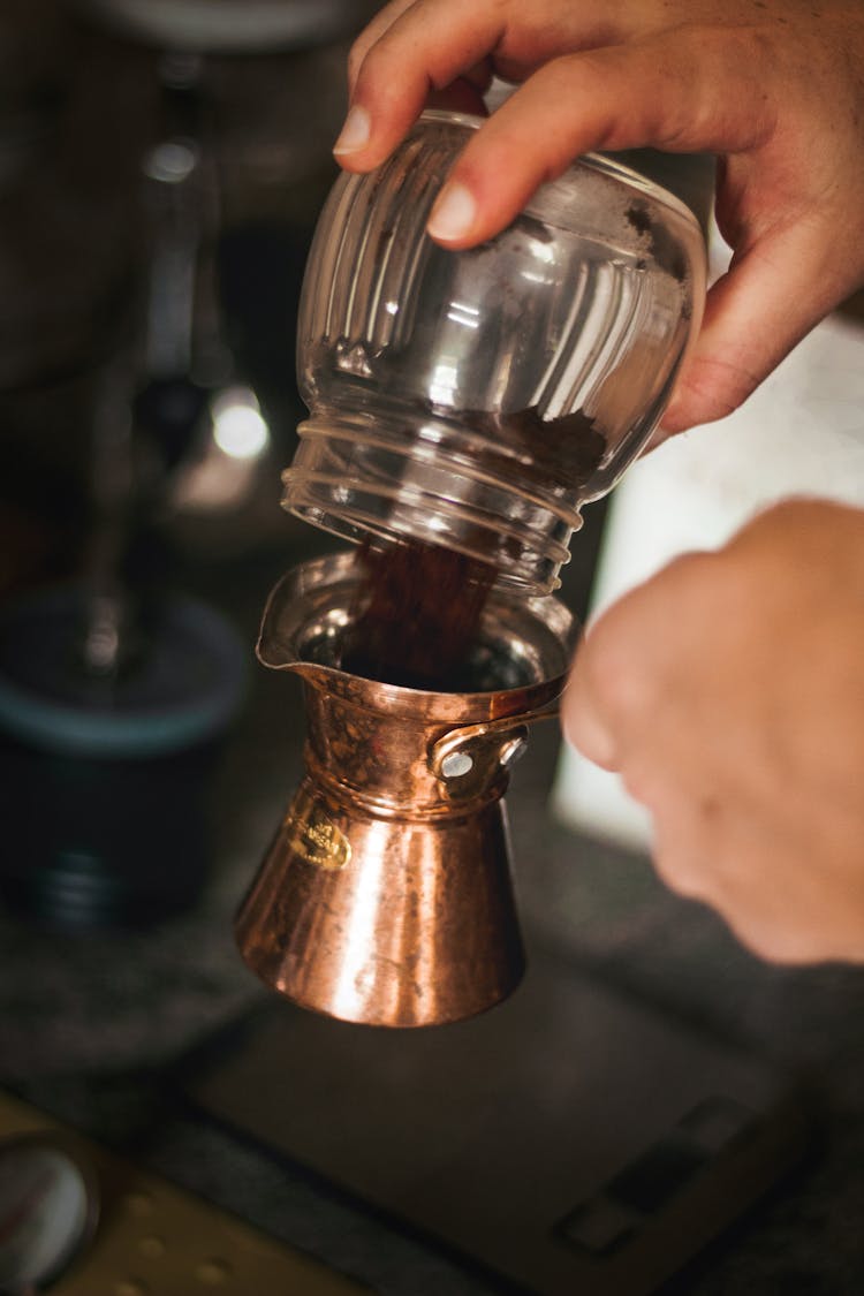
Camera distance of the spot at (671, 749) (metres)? 0.469 m
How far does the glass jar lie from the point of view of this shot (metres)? 0.486 m
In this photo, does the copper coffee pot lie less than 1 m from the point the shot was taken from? yep
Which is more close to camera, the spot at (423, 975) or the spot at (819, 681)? the spot at (819, 681)
